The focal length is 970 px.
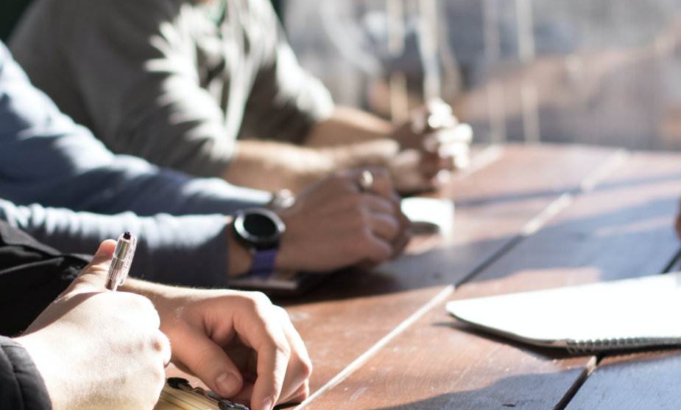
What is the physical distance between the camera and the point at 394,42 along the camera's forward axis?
14.3 feet

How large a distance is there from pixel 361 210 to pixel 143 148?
0.66 m

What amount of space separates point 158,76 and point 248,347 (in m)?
1.06

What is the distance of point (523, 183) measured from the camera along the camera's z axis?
5.85 ft

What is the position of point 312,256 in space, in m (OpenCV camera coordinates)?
(-0.03, 0.06, 1.17)

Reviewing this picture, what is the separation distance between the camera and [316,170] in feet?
5.91

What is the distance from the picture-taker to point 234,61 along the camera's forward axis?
2.15 meters

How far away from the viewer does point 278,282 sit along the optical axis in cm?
113

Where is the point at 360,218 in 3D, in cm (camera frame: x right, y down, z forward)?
(2, 2, 120)

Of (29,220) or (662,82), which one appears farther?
(662,82)

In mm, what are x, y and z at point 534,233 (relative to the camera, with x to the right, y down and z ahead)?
(285, 42, 1425)

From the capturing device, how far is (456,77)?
14.2ft

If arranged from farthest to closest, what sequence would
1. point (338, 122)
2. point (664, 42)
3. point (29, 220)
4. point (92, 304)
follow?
point (664, 42)
point (338, 122)
point (29, 220)
point (92, 304)

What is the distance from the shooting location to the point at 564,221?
1.49 m

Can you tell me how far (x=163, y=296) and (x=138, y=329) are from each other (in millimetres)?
137

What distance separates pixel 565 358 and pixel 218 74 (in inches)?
54.9

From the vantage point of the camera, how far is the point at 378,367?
87 cm

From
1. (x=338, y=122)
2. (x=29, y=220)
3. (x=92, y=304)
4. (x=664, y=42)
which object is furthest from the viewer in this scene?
(x=664, y=42)

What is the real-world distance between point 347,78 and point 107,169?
3092 millimetres

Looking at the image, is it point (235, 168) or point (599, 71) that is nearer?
point (235, 168)

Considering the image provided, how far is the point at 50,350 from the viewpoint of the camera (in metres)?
0.65

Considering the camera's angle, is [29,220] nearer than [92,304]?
No

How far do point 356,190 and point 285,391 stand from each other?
0.54 m
